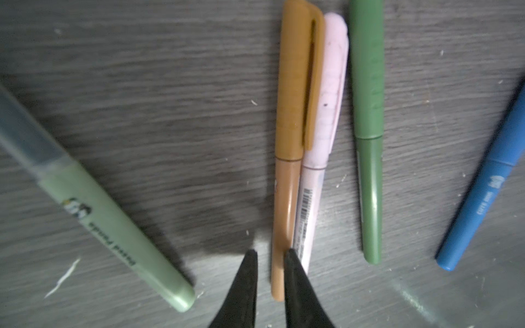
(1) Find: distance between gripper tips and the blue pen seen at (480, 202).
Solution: 149 millimeters
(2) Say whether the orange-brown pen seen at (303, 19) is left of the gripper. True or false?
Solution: False
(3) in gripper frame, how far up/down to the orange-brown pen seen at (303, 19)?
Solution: Up: 100 millimeters
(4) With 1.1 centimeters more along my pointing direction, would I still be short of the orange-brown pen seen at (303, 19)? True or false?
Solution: True
